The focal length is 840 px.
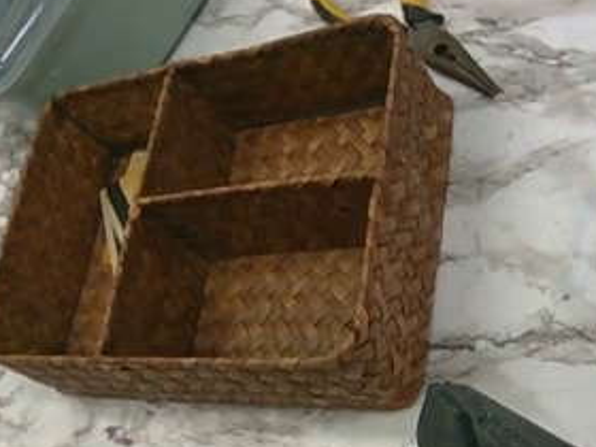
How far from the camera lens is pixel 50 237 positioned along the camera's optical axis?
0.55 meters

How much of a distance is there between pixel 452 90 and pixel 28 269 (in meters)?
0.29

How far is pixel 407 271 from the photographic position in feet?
1.36

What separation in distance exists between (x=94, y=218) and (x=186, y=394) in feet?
0.60

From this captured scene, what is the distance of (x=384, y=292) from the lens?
1.290 feet

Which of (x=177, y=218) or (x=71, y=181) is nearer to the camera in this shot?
(x=177, y=218)

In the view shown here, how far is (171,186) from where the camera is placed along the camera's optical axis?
498 mm

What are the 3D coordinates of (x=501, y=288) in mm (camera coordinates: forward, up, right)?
(429, -33, 101)

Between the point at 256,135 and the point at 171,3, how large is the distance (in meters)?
0.14

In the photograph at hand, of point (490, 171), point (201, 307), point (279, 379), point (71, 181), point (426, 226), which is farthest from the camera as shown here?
point (71, 181)

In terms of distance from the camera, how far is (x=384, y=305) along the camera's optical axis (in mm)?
391

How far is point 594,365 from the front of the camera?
390mm

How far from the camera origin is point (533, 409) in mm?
393

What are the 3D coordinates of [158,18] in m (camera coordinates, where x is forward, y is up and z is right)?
(0.615, 0.149, -0.102)

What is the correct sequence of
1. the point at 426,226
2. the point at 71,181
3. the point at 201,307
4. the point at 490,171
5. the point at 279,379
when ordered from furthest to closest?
the point at 71,181, the point at 201,307, the point at 490,171, the point at 426,226, the point at 279,379

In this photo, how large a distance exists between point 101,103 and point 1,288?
0.462 ft

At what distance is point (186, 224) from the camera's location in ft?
1.59

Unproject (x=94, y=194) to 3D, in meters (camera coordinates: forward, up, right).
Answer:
(0.594, 0.020, -0.146)

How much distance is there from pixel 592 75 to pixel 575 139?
39mm

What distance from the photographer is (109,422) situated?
0.51 m

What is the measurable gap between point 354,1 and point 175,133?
159 millimetres

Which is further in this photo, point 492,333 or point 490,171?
point 490,171

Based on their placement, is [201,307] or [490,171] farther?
[201,307]
